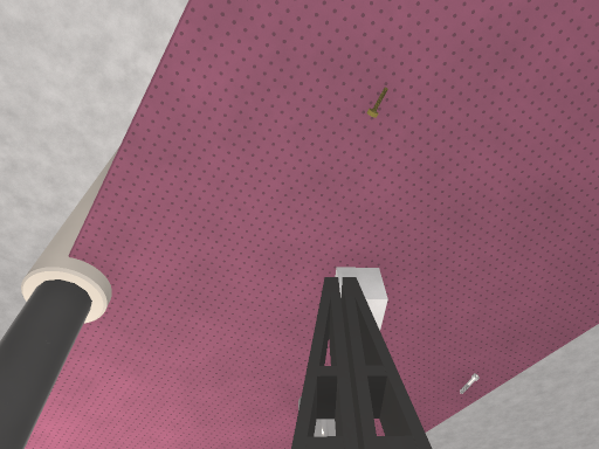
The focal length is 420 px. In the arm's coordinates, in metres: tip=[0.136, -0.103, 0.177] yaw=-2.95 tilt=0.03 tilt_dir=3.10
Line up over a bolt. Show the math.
Bolt: pixel (377, 104)
Going straight down, the gripper lands at: (301, 50)
Error right in the image ≈ 0.064 m
Error up in the image ≈ -0.044 m
Image right, in the arm's axes = (cos(yaw), sin(yaw)) = (cos(-2.95), sin(-2.95)) = (-0.982, -0.190)
Image up, in the arm's axes = (-sin(yaw), cos(yaw)) = (0.190, -0.982)
Move = error right · image right + error up · image up = 0.064 · (-0.982, -0.190) + (-0.044) · (0.190, -0.982) = (-0.071, 0.031) m
Goal = tip + move = (0.136, -0.103) + (-0.071, 0.031) = (0.065, -0.072) m
Length of the move = √((-0.071)² + 0.031²) = 0.077 m
Lined up already (within 0.02 m)? 0.077 ≥ 0.02, so no
